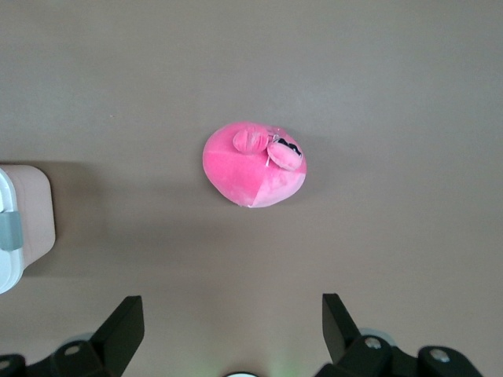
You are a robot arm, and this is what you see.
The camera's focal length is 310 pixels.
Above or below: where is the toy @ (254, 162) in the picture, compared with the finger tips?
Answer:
above
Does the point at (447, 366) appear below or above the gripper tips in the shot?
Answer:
below
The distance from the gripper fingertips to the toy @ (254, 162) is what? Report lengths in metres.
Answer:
0.326
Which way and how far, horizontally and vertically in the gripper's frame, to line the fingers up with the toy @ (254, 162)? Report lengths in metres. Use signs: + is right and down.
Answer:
[0.015, -0.065]
